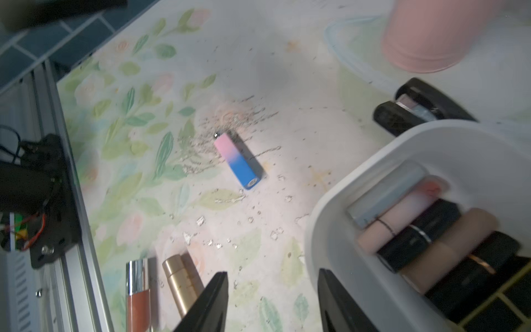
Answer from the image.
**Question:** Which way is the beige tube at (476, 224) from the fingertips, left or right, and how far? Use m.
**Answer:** About 0.167 m to the right.

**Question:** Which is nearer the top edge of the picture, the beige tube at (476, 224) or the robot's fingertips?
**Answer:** The beige tube at (476, 224) is nearer the top of the picture than the robot's fingertips.

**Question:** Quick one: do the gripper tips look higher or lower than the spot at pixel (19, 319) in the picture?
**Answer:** In the picture, the gripper tips appear higher than the spot at pixel (19, 319).

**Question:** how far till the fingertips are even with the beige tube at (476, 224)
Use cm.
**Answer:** Roughly 5.5 cm ahead of the tips.

